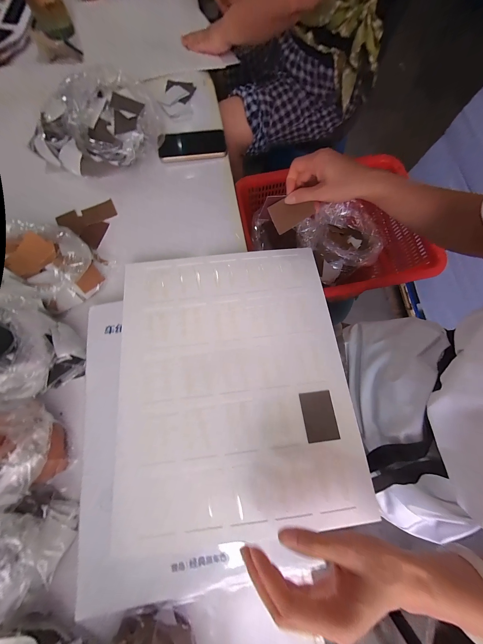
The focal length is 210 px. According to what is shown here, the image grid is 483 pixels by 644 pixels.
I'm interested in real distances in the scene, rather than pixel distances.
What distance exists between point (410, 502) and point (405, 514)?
0.124 feet

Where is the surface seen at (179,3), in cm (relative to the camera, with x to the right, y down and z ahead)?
(-19.6, -100.9, 68.0)

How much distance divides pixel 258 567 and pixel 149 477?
17.6 cm

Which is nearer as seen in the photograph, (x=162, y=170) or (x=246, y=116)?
(x=162, y=170)

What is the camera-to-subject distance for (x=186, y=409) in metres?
0.327

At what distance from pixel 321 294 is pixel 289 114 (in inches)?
24.09

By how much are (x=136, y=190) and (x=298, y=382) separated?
0.519m

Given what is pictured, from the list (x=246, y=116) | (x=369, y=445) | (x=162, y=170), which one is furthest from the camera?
(x=246, y=116)

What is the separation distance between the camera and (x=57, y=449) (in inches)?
12.80

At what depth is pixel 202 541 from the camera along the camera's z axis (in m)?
0.277

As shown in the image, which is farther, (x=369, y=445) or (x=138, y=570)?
(x=369, y=445)

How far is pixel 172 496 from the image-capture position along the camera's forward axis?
29.2cm

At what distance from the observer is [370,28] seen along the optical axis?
1.546 feet

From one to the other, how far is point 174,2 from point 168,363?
1.135 metres

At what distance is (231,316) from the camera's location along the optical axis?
36.9 centimetres

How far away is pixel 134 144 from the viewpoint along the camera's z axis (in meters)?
0.445

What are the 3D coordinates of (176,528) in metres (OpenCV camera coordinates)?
(-0.085, 0.269, 0.281)

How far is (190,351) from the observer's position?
354 millimetres

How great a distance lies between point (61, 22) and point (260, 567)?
1299 mm

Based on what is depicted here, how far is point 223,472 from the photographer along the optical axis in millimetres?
298

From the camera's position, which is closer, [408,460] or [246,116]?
[408,460]

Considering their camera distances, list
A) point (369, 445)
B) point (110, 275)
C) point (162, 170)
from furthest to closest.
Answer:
1. point (162, 170)
2. point (110, 275)
3. point (369, 445)

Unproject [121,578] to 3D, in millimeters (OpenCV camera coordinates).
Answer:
(-147, 315, 263)
